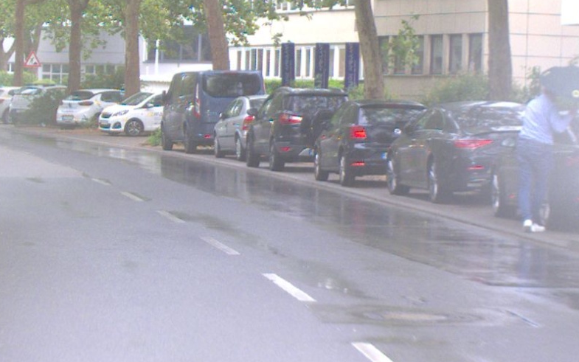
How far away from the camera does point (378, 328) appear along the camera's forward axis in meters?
16.2

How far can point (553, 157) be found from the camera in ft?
93.7

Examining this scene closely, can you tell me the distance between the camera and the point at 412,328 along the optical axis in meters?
16.5

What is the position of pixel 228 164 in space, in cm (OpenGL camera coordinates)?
(-146, 41, -6004)

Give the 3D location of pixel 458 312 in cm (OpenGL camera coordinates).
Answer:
(117, -90, -1756)

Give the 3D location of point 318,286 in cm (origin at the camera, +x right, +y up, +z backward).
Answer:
(22, -81, -1956)

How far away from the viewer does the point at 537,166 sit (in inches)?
1130

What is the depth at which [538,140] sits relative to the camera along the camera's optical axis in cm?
2842

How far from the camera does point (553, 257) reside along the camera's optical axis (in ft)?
93.8

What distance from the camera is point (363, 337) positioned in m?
15.7

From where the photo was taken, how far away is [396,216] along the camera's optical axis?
41.5 m

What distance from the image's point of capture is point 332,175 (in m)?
44.5
